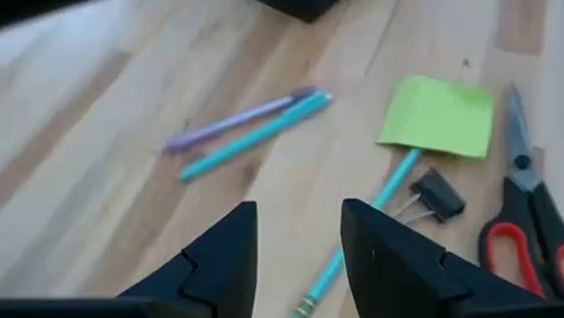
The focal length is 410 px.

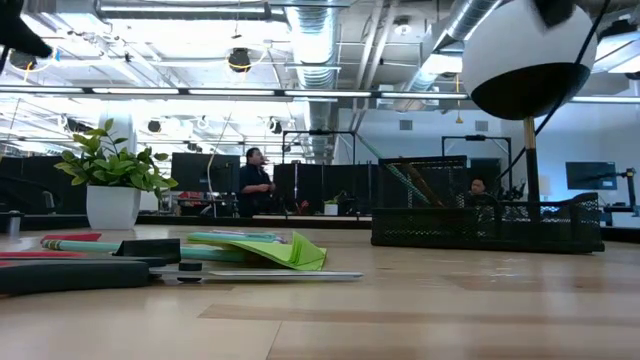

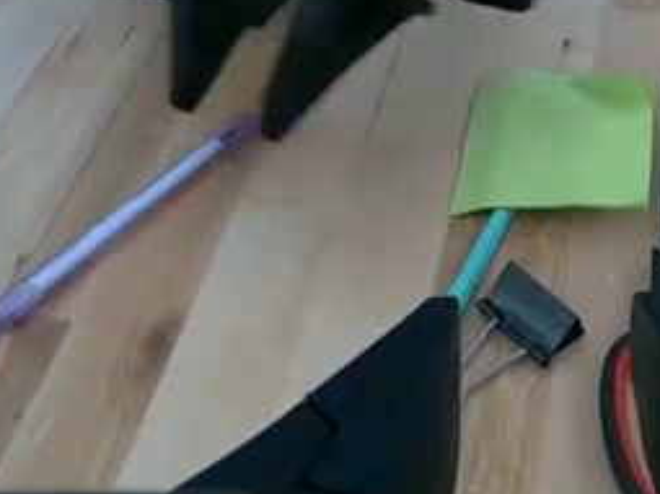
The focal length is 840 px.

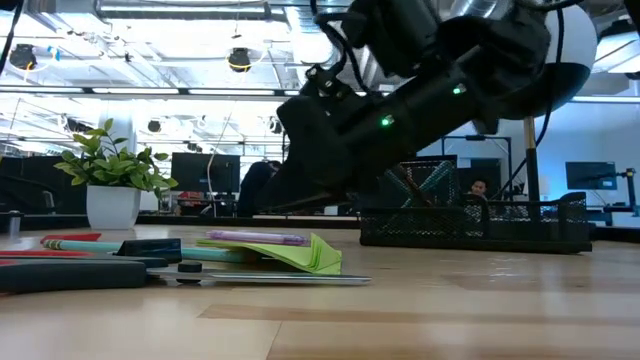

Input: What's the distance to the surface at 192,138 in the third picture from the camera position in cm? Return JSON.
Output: {"answer_cm": 37.7}
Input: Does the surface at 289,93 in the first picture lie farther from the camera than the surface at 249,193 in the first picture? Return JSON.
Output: {"answer": true}
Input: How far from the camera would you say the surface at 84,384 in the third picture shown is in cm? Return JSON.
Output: {"answer_cm": 31.6}
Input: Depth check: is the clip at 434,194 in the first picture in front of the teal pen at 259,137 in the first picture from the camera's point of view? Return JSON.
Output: {"answer": true}
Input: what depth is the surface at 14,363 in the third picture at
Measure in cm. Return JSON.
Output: {"answer_cm": 32.8}
